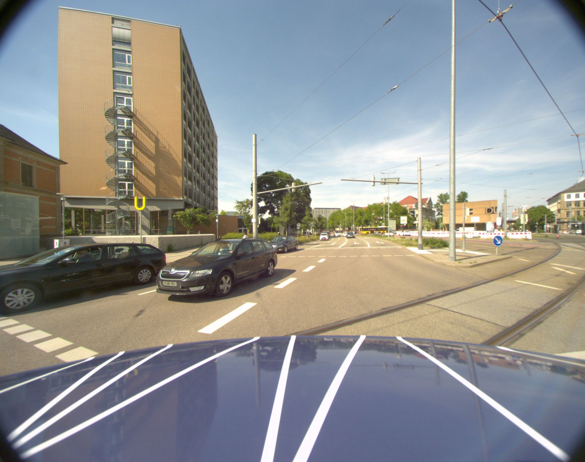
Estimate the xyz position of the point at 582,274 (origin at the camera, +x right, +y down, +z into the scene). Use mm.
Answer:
(11504, 1634, 8191)

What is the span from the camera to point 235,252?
21.4ft

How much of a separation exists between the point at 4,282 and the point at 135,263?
8.26 feet

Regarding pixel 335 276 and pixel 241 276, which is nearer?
pixel 241 276

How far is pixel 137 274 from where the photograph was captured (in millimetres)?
6649

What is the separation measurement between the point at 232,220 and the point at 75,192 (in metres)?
24.8

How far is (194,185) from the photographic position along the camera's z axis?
44.1 m

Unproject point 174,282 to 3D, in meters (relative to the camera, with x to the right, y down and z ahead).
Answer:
(-2.66, 1.10, 4.60)

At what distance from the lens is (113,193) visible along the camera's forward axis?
3449 centimetres

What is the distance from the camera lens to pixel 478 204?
4436 cm

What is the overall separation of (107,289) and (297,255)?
1124 cm

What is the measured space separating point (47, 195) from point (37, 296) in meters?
31.6

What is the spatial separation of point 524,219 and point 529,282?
34.8 m

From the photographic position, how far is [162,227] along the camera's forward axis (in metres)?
40.0

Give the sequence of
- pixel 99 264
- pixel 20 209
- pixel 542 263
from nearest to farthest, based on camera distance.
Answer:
pixel 99 264 < pixel 542 263 < pixel 20 209

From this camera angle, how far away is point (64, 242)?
1292 cm

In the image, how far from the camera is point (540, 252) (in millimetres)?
16417

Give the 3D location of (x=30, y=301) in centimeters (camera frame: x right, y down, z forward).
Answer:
(-587, 153, 459)

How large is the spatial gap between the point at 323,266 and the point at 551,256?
1632 centimetres

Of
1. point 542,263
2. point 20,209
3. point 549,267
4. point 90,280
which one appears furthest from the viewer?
point 20,209

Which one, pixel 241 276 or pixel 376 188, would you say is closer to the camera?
pixel 241 276

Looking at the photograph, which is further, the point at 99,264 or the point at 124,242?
the point at 124,242

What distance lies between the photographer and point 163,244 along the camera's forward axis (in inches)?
656
